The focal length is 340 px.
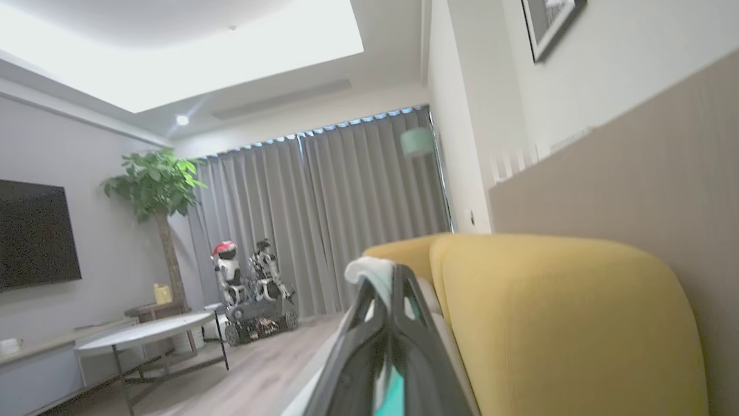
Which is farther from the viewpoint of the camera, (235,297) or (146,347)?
(235,297)

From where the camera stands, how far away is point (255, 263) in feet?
11.96

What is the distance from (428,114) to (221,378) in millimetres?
3243

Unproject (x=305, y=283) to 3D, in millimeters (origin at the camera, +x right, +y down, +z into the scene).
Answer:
(-753, 880, 3947)

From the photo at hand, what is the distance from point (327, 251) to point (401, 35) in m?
2.29

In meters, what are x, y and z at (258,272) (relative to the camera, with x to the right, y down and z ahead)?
(-1.174, 0.691, 3.615)

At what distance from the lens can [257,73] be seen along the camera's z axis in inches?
128.09

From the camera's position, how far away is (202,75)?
322.0 cm

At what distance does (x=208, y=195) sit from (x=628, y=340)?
14.499 ft

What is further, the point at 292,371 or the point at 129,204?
the point at 129,204

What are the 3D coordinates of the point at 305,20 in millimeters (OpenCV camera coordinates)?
(-479, -1396, 2747)

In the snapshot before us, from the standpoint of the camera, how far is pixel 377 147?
397.2 cm

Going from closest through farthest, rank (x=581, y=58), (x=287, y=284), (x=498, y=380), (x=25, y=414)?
(x=498, y=380)
(x=581, y=58)
(x=25, y=414)
(x=287, y=284)

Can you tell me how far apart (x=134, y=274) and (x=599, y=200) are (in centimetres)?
370.6

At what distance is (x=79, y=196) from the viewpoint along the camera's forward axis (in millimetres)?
2877

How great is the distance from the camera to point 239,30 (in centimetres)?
276.9

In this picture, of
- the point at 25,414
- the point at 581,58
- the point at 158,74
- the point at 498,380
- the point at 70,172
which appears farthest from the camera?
the point at 158,74

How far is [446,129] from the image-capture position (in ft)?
9.49

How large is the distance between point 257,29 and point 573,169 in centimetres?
269.7

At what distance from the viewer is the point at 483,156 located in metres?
1.84

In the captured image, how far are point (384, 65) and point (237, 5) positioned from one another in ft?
4.75

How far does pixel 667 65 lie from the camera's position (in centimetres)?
79.1

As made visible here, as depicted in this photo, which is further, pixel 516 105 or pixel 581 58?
pixel 516 105
